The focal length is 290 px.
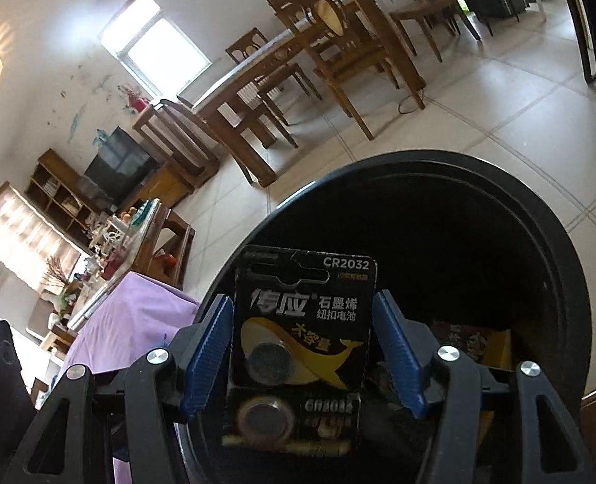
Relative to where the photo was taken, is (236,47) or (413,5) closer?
(413,5)

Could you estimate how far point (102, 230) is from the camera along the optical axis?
2171 mm

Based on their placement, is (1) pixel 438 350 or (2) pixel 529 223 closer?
(1) pixel 438 350

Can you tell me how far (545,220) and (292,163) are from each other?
203.3 cm

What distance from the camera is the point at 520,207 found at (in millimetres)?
124

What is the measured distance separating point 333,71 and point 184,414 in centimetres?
171.3

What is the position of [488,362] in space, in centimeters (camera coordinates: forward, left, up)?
(22.6, -18.5, -12.0)

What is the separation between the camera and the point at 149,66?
2677mm

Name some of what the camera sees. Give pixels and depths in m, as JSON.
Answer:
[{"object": "battery card", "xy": [303, 336], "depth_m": 0.118}]

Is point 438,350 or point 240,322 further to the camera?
point 240,322

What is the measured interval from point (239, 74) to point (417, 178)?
1.774 meters

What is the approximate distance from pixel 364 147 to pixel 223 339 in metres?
1.657

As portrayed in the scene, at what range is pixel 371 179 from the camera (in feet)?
0.710

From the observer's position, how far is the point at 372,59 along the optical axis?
54.58 inches

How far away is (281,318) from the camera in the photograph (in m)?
0.120

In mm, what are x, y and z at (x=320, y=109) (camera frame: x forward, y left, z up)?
(2362, -192, 1140)

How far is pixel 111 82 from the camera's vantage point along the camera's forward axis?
264.8 centimetres

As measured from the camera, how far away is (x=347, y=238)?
25.2cm
